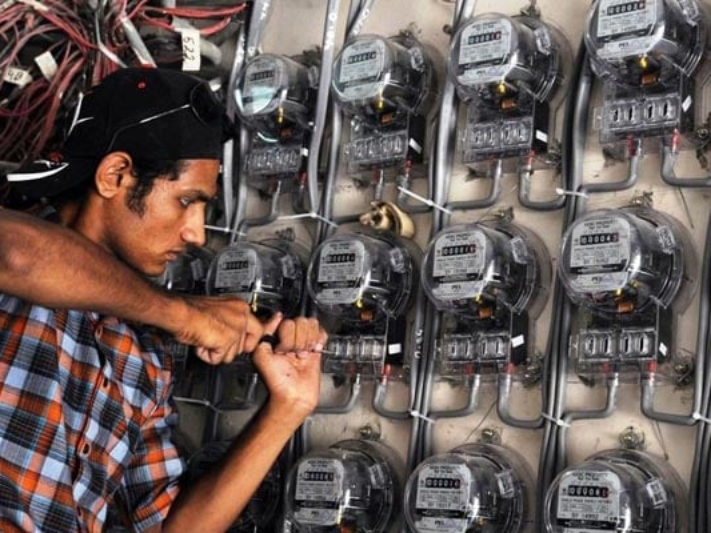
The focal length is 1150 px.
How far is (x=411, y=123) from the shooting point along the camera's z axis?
1.94 metres

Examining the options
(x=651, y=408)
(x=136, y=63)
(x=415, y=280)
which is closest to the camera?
(x=651, y=408)

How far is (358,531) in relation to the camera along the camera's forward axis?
1.82 m

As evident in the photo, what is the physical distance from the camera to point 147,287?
149 cm

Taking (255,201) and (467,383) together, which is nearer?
(467,383)

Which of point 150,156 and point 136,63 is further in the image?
point 136,63

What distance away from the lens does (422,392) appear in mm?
1821

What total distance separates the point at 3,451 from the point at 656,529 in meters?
0.89

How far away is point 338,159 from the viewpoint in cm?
205

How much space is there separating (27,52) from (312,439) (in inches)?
39.4

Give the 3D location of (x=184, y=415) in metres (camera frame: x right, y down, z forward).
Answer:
(-0.32, 0.28, 2.18)

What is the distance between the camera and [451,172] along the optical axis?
6.27ft

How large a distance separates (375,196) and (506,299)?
366 millimetres

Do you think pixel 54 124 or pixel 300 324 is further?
pixel 54 124

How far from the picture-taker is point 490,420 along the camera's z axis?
1.81 metres

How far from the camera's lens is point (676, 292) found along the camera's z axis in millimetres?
1624

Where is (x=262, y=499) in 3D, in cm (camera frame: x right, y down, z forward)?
(-16, 40, 198)

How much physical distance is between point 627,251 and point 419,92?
53cm

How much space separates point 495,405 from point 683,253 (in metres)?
0.38

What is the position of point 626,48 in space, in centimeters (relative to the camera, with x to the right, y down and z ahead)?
(39, -31, 164)

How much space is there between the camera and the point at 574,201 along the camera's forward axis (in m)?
1.74

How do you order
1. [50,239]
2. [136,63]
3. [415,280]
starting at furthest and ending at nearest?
[136,63] > [415,280] > [50,239]

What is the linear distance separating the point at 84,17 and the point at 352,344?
35.0 inches
